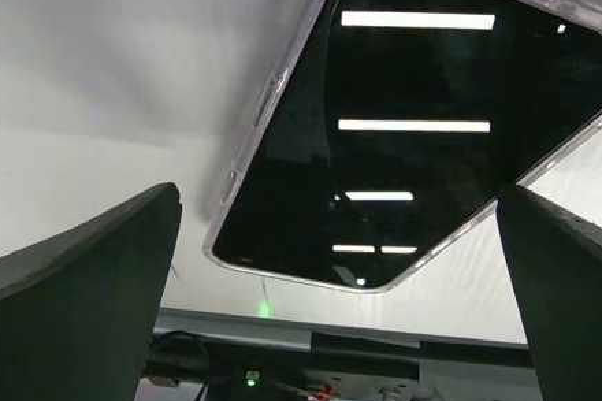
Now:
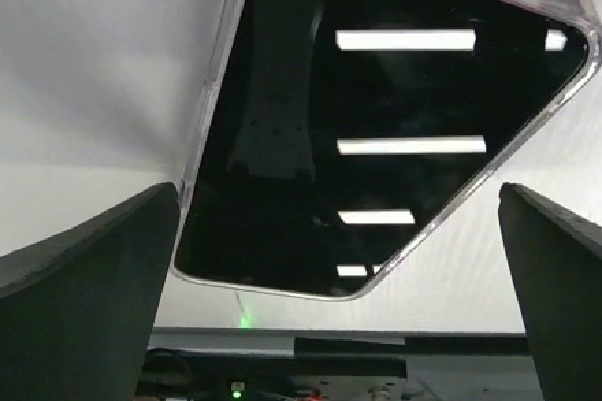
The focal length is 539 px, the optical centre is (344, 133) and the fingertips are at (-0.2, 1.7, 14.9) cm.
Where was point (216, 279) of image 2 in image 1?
[246, 266]
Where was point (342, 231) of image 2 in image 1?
[377, 227]
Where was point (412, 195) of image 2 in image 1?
[451, 196]
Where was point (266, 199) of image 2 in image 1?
[307, 191]
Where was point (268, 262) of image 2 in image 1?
[300, 252]
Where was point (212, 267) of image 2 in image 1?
[244, 253]
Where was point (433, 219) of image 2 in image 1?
[468, 221]
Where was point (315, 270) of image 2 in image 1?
[343, 262]
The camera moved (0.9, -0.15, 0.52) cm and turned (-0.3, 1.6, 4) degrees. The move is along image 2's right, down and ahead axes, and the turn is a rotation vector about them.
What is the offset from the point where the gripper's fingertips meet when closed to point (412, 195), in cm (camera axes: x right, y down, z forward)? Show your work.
Match in image 1: (451, 196)
Lens distortion: small
Corrected for the turn = (451, 196) rotated by (0.3, -1.6, -4) degrees = (439, 186)
Disparity in x = 439 - 412 = 27 px
Pixels from centre = 439 - 344 = 95 px
Depth = (focal length * move right - pixels from centre * move ahead) / disparity = (539 * 0.9 - 95 * 0.52) / 27 = (485.1 - 49.4) / 27 = 435.7 / 27 = 16.1 cm
Right of the camera = (x - centre x) * depth / focal length = (412 - 344) * 16.1 / 539 = 2.0 cm
Down from the camera = (y - centre y) * depth / focal length = (195 - 133) * 16.1 / 539 = 1.9 cm
From the fingertips = (right, down, depth) - fingertips = (2.0, 1.9, 16.1) - (-0.2, 1.7, 14.9) = (2.2, 0.2, 1.2) cm
Would closing now pinch that exact spot? maybe
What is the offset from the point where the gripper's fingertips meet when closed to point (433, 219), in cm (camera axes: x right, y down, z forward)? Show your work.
Match in image 1: (468, 221)
Lens distortion: small
Corrected for the turn = (468, 221) rotated by (0.3, -1.6, -4) degrees = (458, 209)
Disparity in x = 458 - 433 = 25 px
Pixels from centre = 458 - 344 = 114 px
Depth = (focal length * move right - pixels from centre * move ahead) / disparity = (539 * 0.9 - 114 * 0.52) / 25 = (485.1 - 59.28) / 25 = 425.82 / 25 = 17.0 cm
Right of the camera = (x - centre x) * depth / focal length = (433 - 344) * 17.0 / 539 = 2.8 cm
Down from the camera = (y - centre y) * depth / focal length = (219 - 133) * 17.0 / 539 = 2.7 cm
From the fingertips = (right, down, depth) - fingertips = (2.8, 2.7, 17.0) - (-0.2, 1.7, 14.9) = (3.0, 1.0, 2.1) cm
Would closing now pinch that exact spot? no
